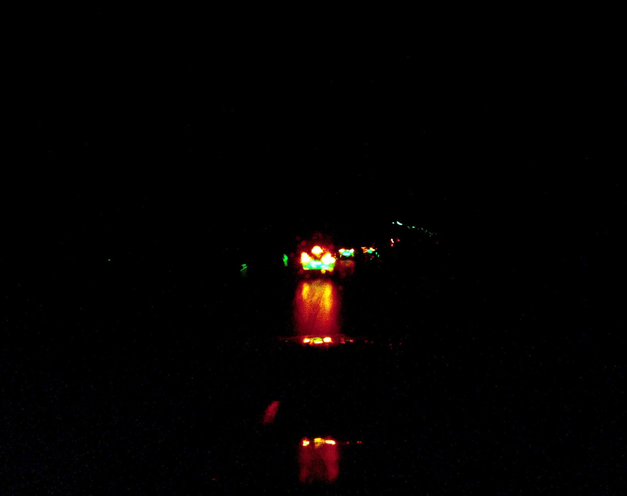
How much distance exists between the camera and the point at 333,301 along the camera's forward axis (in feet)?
22.0

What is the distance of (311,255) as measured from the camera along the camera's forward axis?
12.0 metres

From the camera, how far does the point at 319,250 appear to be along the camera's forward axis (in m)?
12.3

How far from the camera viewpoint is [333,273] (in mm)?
12559

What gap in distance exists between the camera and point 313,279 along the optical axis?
37.5 ft

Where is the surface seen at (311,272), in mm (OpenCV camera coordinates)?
(-306, 1282, 11900)

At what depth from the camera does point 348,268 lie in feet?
51.8

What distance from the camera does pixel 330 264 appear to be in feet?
39.7

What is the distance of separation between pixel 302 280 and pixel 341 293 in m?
4.18

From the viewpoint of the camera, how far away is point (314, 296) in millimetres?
7211

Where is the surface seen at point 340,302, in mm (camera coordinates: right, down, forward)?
(602, 1494, 6319)

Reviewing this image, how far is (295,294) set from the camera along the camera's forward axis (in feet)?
24.6

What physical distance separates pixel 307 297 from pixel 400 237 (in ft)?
47.1

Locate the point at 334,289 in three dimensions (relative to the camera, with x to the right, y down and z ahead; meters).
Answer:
(0.61, 1.52, 8.52)
